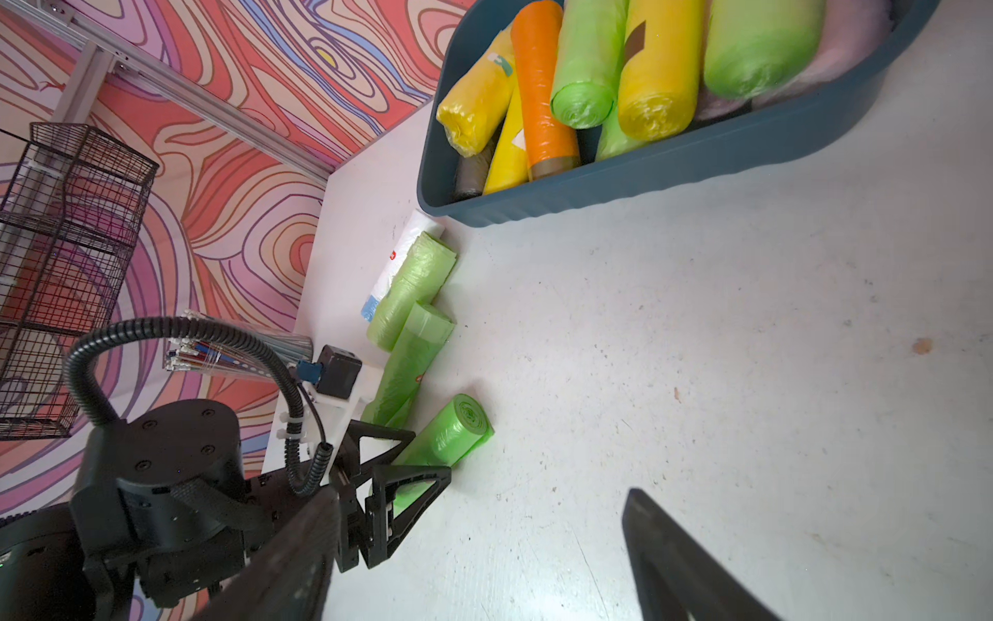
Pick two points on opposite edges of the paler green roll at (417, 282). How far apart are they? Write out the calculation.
Real size ≈ 13.6 cm
Edge pixels: (380, 348), (440, 242)
Apparent size = √((440 - 380)² + (348 - 242)²) = 122 px
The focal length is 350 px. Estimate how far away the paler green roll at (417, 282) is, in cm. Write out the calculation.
Distance from the camera = focal length · real size / apparent size = 350 · 13.6 / 122 = 39.0 cm
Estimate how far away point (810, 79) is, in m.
0.19
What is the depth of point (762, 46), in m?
0.18
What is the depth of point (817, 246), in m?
0.20
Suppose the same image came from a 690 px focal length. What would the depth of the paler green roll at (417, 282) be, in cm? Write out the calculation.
Distance from the camera = focal length · real size / apparent size = 690 · 13.6 / 122 = 76.9 cm
